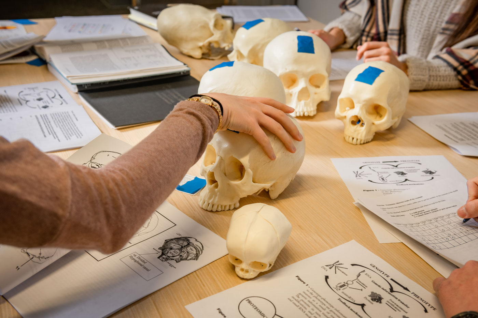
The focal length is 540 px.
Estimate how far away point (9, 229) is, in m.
0.497
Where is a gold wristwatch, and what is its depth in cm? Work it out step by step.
Pixel: (211, 104)
Edge pixels: (199, 96), (222, 123)
Size in the image = √((222 - 199)² + (123 - 96)²) = 35 px
Physical size ≈ 4.5 cm
Depth = focal length × physical size / size in the image = 540 × 4.5 / 35 = 69.4 cm
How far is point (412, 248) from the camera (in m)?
0.707
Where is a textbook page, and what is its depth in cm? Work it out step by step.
Pixel: (89, 46)
Edge pixels: (37, 51), (151, 39)
Size in the image = √((151 - 37)² + (51 - 39)²) = 115 px
Physical size ≈ 26.4 cm
Depth = focal length × physical size / size in the image = 540 × 26.4 / 115 = 124.0 cm
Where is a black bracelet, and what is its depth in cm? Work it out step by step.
Pixel: (211, 98)
Edge pixels: (194, 94), (223, 109)
Size in the image = √((223 - 194)² + (109 - 94)²) = 33 px
Physical size ≈ 4.3 cm
Depth = focal length × physical size / size in the image = 540 × 4.3 / 33 = 70.4 cm
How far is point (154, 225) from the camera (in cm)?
71.5
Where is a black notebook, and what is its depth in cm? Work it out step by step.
Pixel: (139, 101)
Edge pixels: (92, 109), (197, 88)
Size in the image = √((197 - 92)² + (109 - 88)²) = 107 px
Physical size ≈ 20.7 cm
Depth = focal length × physical size / size in the image = 540 × 20.7 / 107 = 104.5 cm
